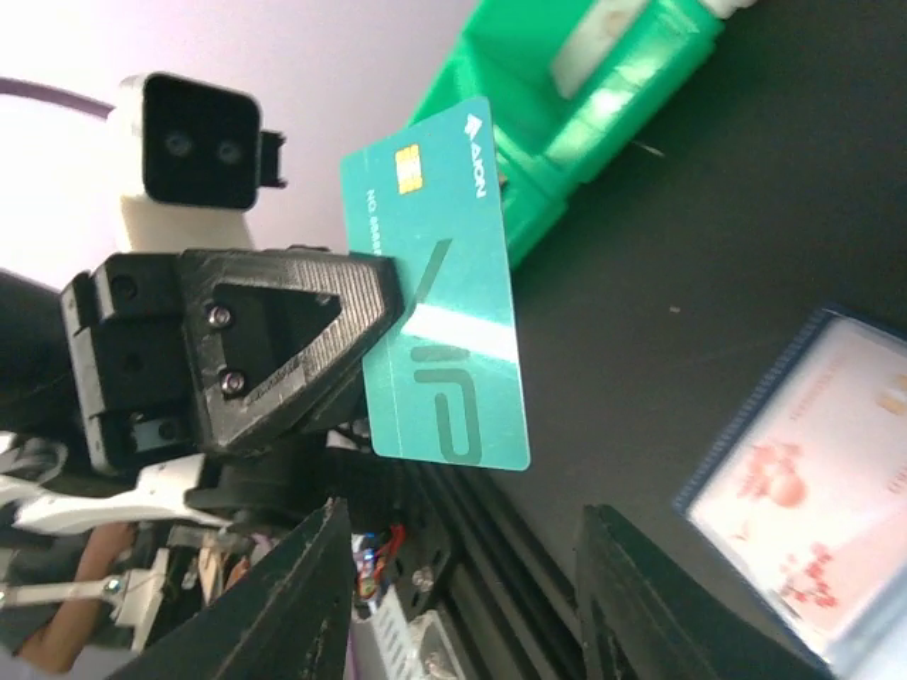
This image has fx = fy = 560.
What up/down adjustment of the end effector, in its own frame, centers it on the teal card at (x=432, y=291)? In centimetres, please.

Up 2.4 cm

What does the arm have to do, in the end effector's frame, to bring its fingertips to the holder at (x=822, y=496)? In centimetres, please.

Right 12.0 cm, down 5.4 cm, forward 7.2 cm

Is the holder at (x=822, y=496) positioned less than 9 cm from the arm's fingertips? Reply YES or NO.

NO

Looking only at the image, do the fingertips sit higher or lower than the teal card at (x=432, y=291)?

Lower

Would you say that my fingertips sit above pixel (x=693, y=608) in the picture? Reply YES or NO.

YES

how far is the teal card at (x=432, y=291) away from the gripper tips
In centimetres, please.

Approx. 5.9 cm

